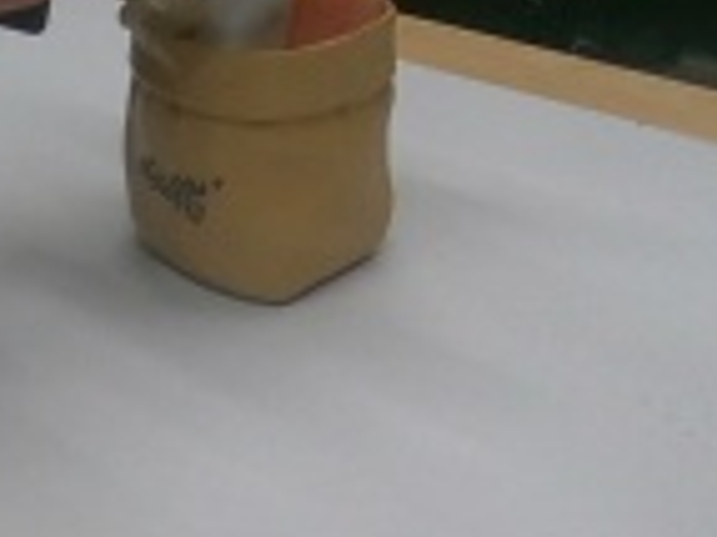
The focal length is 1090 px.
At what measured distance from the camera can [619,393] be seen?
0.29m

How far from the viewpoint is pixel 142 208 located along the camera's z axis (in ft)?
1.09

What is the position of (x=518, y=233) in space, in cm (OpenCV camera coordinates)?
(5.1, -1.1, 36.6)

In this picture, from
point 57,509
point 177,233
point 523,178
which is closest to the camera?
point 57,509

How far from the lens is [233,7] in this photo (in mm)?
291

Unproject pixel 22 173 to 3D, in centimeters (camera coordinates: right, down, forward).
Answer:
(-12.5, -3.5, 39.7)

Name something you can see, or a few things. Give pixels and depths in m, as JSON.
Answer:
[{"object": "tan pouch", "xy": [263, 163], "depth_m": 0.300}]

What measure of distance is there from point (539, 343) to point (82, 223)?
0.16 metres

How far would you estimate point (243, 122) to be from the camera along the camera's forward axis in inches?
11.54

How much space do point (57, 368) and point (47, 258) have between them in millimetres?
61

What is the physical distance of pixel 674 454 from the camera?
0.27 m

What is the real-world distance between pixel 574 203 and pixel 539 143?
0.05 metres

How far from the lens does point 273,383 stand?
29.2 cm

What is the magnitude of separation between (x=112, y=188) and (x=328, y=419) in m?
0.15

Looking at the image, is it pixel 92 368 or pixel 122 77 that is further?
pixel 122 77

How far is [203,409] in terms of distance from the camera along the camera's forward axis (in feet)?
0.92

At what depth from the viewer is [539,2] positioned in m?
1.87

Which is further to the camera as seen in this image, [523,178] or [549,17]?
[549,17]
